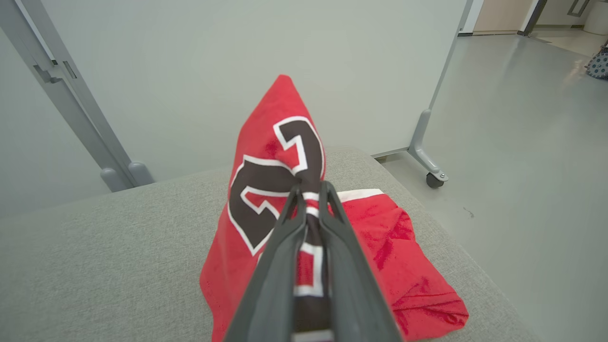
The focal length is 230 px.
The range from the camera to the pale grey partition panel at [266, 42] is 0.545 meters.
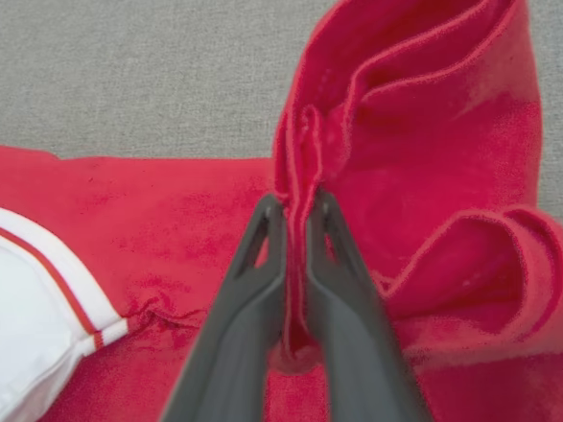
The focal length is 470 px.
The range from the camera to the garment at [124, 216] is 0.230 meters.
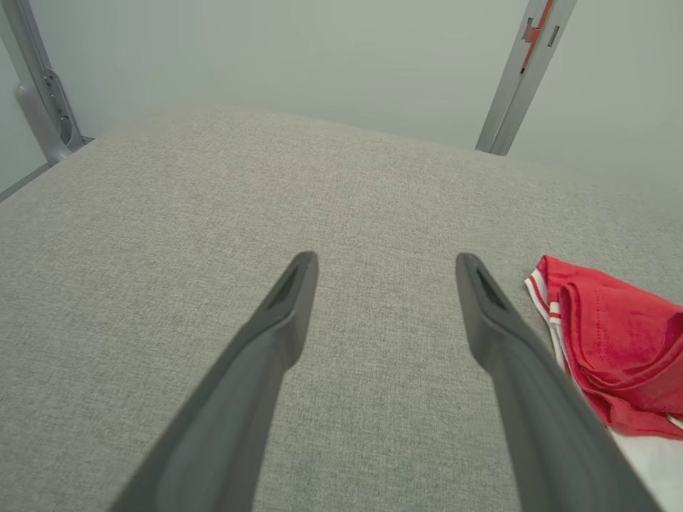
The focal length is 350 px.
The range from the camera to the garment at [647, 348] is 0.198 meters.
